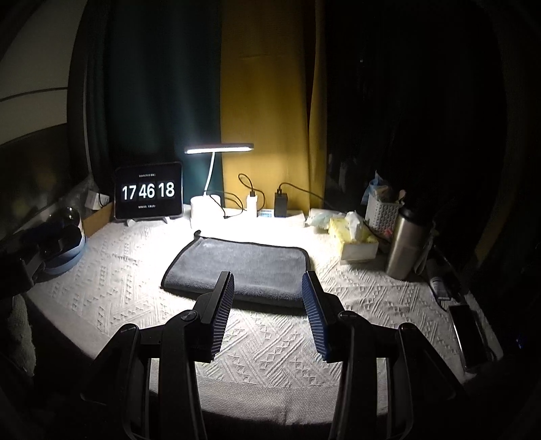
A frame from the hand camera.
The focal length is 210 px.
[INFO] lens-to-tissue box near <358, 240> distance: 440 millimetres
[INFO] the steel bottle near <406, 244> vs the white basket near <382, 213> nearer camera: the steel bottle
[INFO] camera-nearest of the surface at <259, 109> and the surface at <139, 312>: the surface at <139, 312>
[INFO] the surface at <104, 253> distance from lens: 440 millimetres
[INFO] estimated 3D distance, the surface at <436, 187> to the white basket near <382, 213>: 272 millimetres
